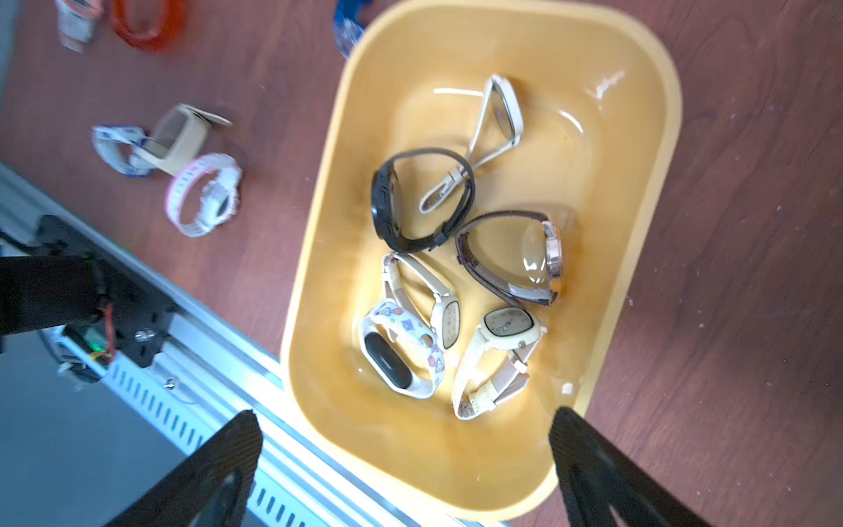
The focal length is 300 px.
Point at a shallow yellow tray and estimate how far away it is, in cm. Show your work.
Pixel: (586, 66)
Edge pixels: (312, 204), (627, 288)
Span in the image = √((627 − 312)² + (288 − 204)²) = 326 px
True span ≈ 16.8 cm
Depth = focal length × true span / span in the image = 300 × 16.8 / 326 = 15.5 cm
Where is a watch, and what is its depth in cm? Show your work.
Pixel: (510, 330)
Edge pixels: (477, 415), (517, 308)
Span in the image = √((517 − 477)² + (415 − 308)²) = 114 px
True span ≈ 7.4 cm
Depth = focal length × true span / span in the image = 300 × 7.4 / 114 = 19.5 cm
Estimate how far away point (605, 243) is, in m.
0.16
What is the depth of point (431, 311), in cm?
21.3
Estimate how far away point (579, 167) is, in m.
0.20
